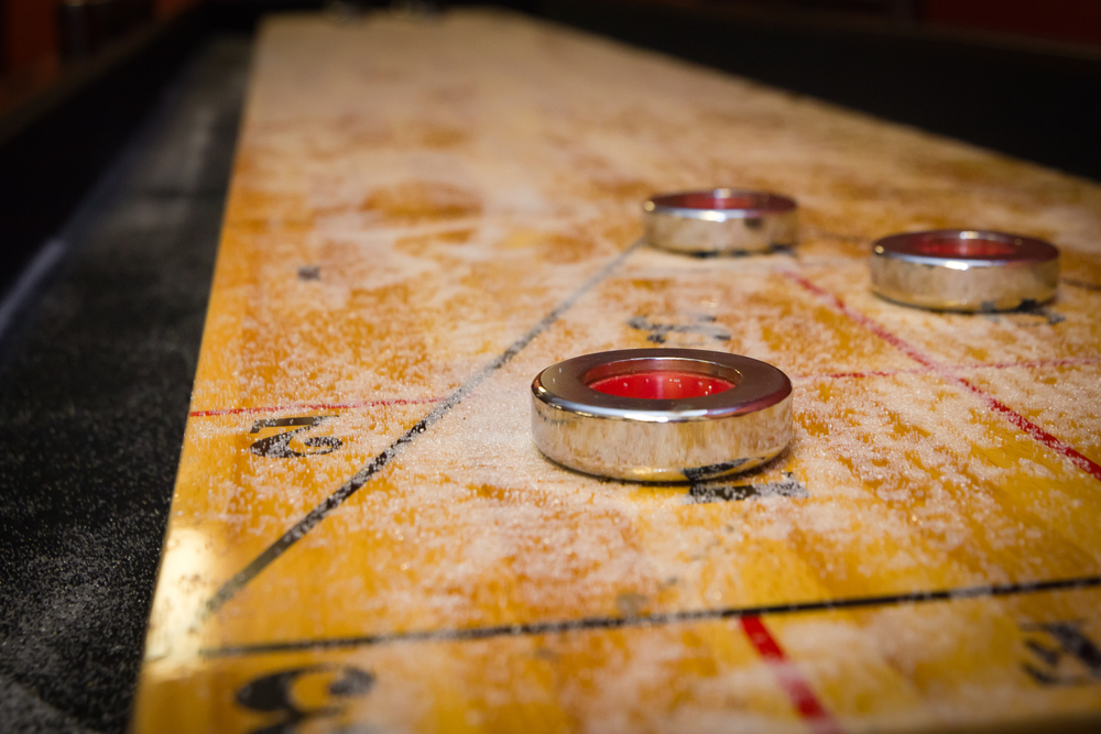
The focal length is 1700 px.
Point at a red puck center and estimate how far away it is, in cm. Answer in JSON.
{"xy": [662, 384], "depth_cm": 41.3}
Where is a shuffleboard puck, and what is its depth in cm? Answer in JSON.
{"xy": [662, 413], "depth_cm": 36.6}
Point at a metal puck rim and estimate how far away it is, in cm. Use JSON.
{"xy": [712, 406], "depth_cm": 36.9}
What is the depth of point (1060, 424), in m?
0.413
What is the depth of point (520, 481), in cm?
37.9
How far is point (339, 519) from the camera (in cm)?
36.0
